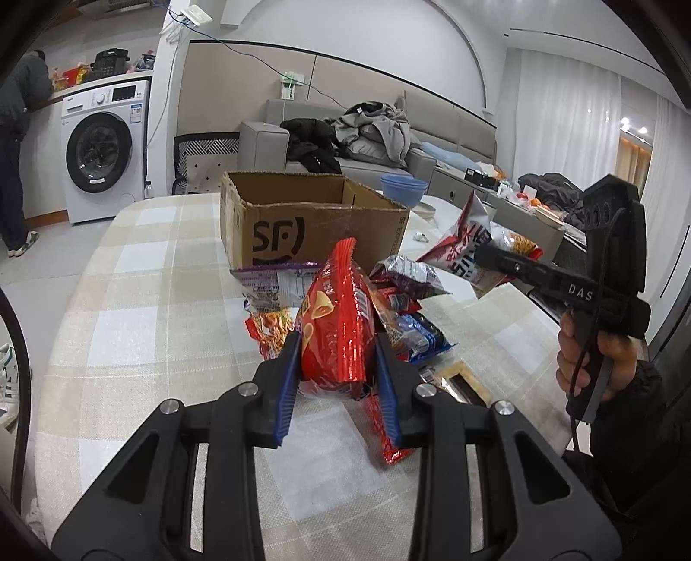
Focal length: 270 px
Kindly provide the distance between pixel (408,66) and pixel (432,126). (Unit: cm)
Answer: Roughly 91.1 centimeters
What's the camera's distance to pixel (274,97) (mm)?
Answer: Roughly 2184 millimeters
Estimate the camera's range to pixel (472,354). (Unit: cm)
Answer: Roughly 31.7 centimeters
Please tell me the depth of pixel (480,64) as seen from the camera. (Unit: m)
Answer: Roughly 2.780 meters
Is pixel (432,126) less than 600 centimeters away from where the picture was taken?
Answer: Yes
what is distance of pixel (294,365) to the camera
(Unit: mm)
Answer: Roughly 98 millimeters
